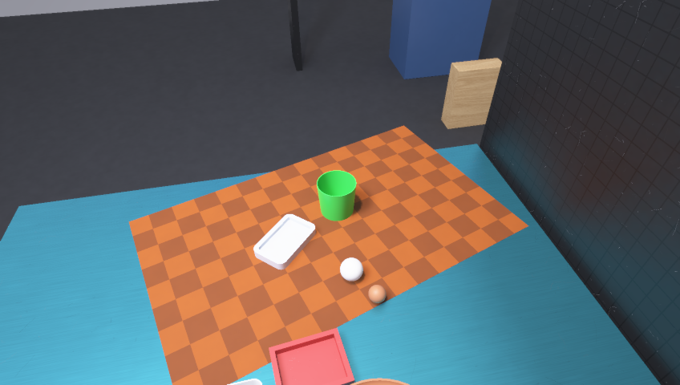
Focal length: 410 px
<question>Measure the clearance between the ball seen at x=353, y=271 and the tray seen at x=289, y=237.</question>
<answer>90 mm</answer>
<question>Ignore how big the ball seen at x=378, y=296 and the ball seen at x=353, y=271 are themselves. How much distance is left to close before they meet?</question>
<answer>28 mm</answer>
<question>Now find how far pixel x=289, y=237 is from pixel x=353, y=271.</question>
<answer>156 mm</answer>
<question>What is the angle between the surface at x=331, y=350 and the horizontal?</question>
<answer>0 degrees</answer>
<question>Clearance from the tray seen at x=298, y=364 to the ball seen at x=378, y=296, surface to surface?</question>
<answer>77 mm</answer>
